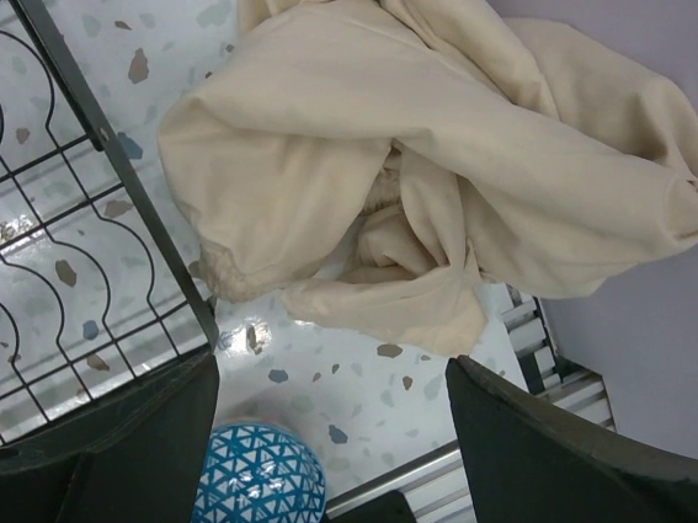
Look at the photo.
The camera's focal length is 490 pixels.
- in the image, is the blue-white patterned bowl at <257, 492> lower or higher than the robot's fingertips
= lower
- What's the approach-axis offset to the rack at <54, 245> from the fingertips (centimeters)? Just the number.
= 17.2
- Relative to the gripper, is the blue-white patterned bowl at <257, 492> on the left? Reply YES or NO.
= YES
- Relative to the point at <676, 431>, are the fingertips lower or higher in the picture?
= higher
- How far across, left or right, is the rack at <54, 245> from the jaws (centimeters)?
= left: 20.1
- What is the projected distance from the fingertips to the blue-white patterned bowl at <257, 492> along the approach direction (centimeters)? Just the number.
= 5.2
